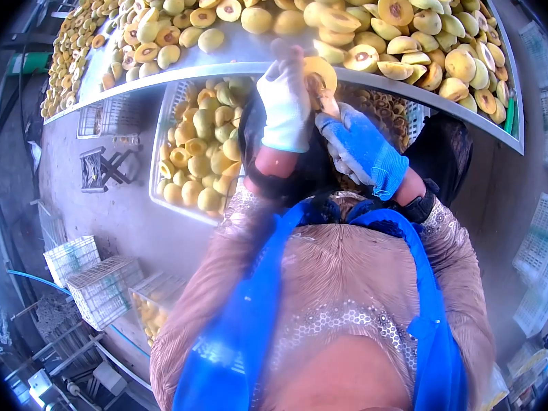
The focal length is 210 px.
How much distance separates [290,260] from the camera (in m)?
0.23

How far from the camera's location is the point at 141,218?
3.631 ft

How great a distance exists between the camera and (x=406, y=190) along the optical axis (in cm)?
22.0

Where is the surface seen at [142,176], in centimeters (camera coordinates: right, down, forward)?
(-73.1, -16.5, 100.1)

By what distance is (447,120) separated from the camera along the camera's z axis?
0.30 meters

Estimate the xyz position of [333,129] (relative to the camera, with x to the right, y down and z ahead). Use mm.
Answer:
(69, -89, 228)

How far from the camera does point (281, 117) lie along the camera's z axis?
233 millimetres

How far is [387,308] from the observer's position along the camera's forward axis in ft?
0.52

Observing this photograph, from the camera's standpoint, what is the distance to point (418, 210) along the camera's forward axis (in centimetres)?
21.9

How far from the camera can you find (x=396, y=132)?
51.6 cm

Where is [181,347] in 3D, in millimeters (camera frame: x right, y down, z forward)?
(-82, 125, 141)

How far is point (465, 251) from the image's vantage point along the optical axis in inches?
8.19

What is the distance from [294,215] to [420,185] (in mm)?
164
